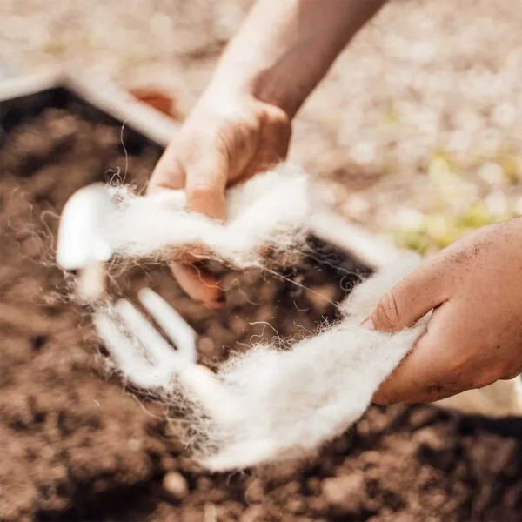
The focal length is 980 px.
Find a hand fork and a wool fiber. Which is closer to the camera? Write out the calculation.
Hand fork: at (161, 354), depth ≈ 84.7 cm
Wool fiber: at (222, 242), depth ≈ 73.7 cm
Comparison: 73.7 < 84.7
Answer: wool fiber
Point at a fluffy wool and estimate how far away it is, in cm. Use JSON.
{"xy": [272, 382], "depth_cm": 66.0}
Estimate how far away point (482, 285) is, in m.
0.613
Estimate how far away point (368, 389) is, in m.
0.644
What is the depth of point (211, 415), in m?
0.747
